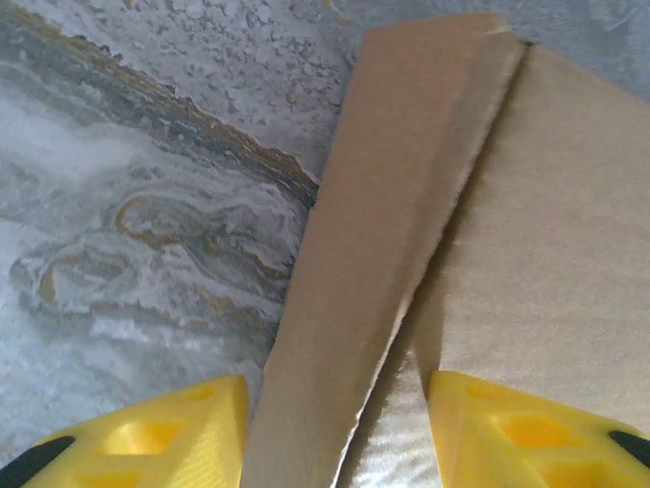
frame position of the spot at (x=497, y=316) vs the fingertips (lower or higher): higher
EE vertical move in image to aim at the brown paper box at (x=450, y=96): up
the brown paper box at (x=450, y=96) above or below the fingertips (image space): above
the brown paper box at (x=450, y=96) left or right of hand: right
